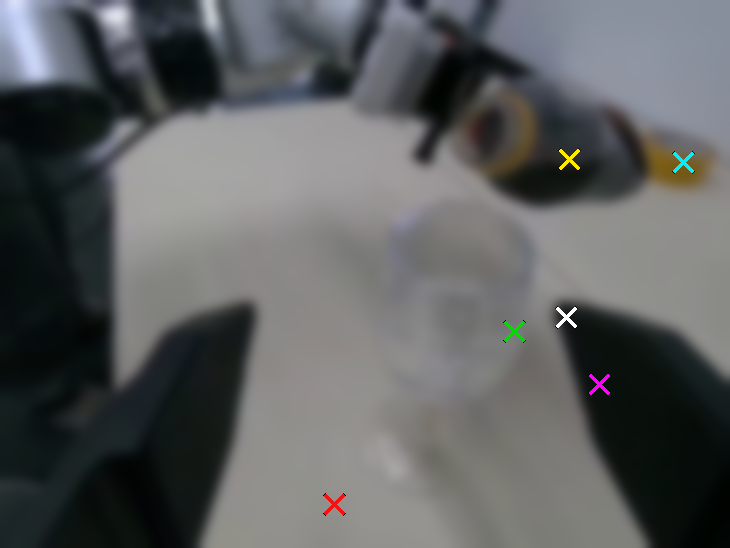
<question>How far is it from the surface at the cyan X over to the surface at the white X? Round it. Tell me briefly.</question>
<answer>Just about 23 inches.</answer>
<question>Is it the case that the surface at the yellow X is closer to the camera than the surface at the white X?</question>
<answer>no</answer>
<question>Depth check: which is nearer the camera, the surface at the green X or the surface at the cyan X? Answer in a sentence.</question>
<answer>It looks like the surface at the green X is nearer.</answer>
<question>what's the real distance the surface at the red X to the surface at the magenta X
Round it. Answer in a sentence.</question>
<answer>It's about 9 inches.</answer>
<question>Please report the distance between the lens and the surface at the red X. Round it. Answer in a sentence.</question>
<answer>That's 10 inches.</answer>
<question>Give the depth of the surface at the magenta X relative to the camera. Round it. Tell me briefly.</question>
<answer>3 inches from the camera.</answer>
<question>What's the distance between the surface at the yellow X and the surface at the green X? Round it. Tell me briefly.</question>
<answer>Looks like 3 inches.</answer>
